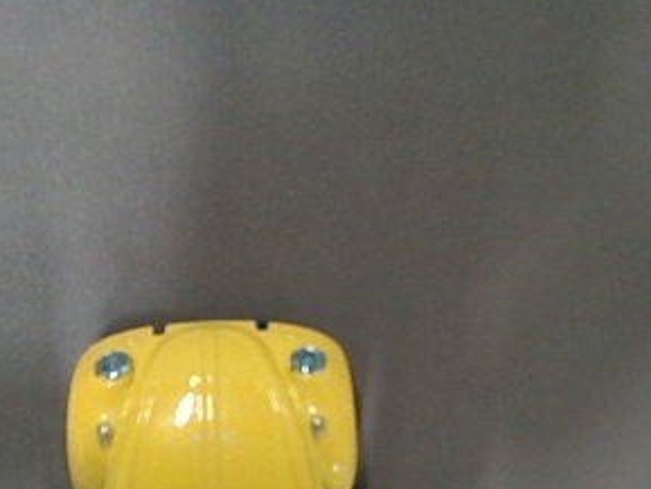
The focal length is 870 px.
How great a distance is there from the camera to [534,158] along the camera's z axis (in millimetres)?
157

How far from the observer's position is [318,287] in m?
0.16

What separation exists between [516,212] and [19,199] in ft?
0.29

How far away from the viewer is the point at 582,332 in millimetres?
162

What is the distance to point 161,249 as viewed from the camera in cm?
15.2

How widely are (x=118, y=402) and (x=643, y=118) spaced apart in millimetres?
103

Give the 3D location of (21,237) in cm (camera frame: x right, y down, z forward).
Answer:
(-5.3, -0.1, 15.0)

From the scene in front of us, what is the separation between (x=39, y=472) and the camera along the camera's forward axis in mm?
154

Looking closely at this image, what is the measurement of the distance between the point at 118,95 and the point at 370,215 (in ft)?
0.16

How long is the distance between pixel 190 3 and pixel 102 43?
0.02 m

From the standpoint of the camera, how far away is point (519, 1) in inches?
6.05

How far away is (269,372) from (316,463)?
17mm

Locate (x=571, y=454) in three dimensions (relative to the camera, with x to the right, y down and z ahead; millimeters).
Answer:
(46, 40, 164)

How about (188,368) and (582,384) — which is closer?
(188,368)

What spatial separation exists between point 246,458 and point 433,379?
0.04 metres

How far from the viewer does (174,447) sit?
0.13m

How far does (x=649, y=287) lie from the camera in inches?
6.37

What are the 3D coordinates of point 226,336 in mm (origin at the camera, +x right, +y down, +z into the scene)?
(-16, 15, 140)

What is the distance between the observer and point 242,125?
0.496ft
